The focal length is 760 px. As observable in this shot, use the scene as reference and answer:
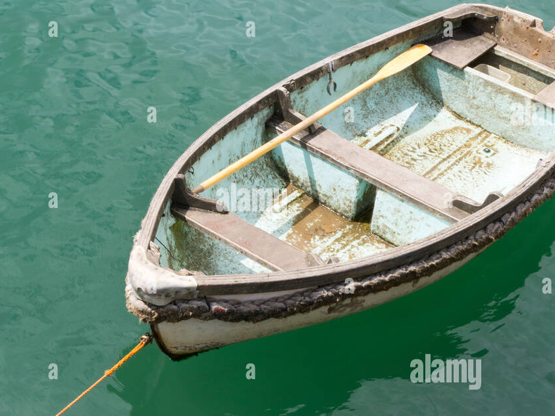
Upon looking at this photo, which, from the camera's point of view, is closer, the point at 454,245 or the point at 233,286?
the point at 233,286

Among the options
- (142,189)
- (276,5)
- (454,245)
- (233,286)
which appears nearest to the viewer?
(233,286)

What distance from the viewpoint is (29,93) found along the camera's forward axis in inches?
485

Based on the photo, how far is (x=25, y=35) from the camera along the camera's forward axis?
13.3 metres

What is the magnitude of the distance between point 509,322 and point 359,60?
434 cm

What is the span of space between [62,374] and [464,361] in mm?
4778

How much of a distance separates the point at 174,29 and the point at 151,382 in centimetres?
736

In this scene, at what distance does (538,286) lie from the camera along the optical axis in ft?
33.7

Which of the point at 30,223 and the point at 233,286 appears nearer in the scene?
the point at 233,286

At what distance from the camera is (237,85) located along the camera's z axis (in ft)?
42.1

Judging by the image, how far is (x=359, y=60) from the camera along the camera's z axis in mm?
11401

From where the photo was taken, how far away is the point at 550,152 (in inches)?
454

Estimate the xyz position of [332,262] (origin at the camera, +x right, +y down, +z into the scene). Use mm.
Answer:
(594, 585, 8222)

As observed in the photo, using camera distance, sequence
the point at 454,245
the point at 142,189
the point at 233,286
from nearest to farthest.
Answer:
the point at 233,286 < the point at 454,245 < the point at 142,189

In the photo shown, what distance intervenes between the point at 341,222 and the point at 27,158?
4.80m

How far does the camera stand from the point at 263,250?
8.29 meters

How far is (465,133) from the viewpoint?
39.4ft

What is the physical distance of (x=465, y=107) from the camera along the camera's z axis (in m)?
12.2

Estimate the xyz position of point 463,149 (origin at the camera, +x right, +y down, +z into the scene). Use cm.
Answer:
(279, -87, 1163)

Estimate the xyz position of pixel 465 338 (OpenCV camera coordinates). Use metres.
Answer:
(2.35, 1.63, 9.56)

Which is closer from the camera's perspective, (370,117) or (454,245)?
(454,245)

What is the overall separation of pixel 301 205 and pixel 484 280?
2639 mm

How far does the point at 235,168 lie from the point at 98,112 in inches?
154
